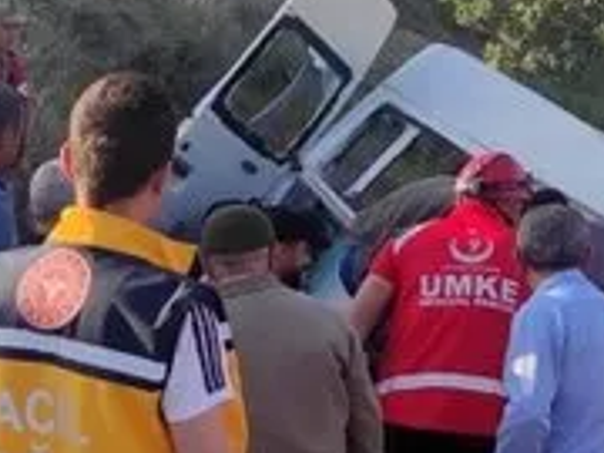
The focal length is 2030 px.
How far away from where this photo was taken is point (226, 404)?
11.4 ft

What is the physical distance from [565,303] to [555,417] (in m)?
0.30

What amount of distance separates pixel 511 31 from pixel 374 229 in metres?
11.5

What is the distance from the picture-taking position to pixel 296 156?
9477mm

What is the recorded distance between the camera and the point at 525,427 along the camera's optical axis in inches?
203

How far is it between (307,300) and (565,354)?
863 millimetres

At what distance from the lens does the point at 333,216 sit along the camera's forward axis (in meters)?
9.15

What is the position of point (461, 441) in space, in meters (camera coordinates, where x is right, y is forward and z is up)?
(0.44, 5.58, -0.59)

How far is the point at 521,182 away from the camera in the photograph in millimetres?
5832

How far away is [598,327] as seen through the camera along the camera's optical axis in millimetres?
5237

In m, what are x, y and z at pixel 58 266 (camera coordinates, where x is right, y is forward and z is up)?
(-0.42, 3.47, -0.07)

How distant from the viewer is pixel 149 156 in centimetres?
352

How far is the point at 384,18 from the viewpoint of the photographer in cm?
1033

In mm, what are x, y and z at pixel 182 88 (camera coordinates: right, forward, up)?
(-948, 16091, 1091)

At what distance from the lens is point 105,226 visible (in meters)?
3.49
